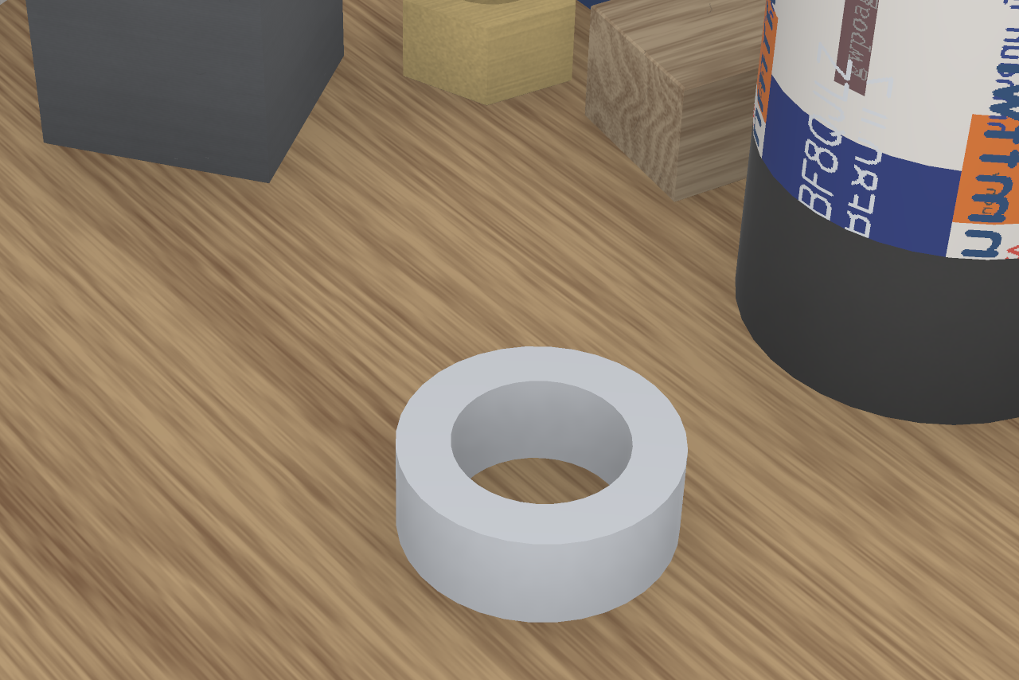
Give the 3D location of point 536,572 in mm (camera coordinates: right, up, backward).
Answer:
(5, -39, -390)

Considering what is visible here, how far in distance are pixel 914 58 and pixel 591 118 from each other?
132mm

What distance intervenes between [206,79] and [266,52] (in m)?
0.015

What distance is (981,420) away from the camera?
440 mm

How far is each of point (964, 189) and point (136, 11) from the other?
176 mm

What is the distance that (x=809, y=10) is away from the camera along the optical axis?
404 mm

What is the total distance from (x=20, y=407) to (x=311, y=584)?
73mm

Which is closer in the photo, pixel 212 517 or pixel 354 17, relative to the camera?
pixel 212 517

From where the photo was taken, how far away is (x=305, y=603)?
400mm

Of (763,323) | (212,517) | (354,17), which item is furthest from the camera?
(354,17)

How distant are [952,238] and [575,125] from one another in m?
0.124

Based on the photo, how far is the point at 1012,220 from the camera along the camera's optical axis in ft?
1.341

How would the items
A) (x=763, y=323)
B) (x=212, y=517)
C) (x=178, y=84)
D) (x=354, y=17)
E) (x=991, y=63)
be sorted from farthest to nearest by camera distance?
(x=354, y=17)
(x=178, y=84)
(x=763, y=323)
(x=212, y=517)
(x=991, y=63)

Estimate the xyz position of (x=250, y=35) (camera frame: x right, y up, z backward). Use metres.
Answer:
(-0.053, 0.062, -0.470)

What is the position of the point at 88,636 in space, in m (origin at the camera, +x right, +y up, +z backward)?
(-0.072, -0.050, -0.393)

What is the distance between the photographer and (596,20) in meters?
0.497

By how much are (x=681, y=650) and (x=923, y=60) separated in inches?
4.27

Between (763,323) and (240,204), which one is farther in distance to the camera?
(240,204)

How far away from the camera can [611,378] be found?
0.419 metres

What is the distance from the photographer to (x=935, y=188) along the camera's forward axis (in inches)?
15.97

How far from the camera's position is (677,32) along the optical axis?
1.606 feet

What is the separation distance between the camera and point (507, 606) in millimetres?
396
